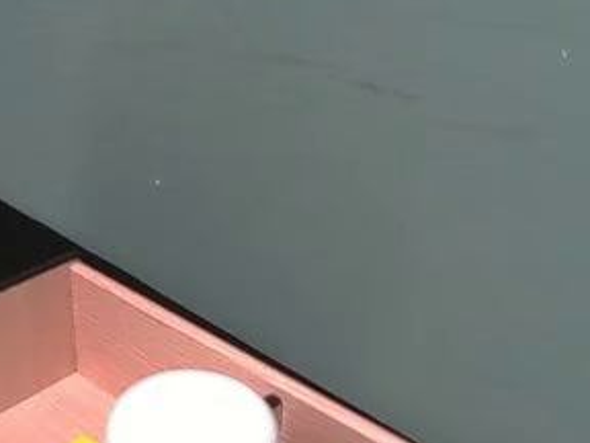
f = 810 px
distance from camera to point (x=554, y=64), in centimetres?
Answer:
35
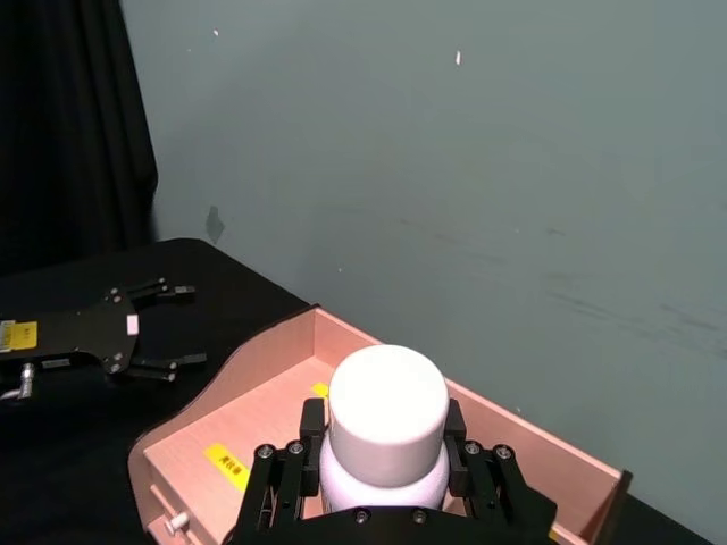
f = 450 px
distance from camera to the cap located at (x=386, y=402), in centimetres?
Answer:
12
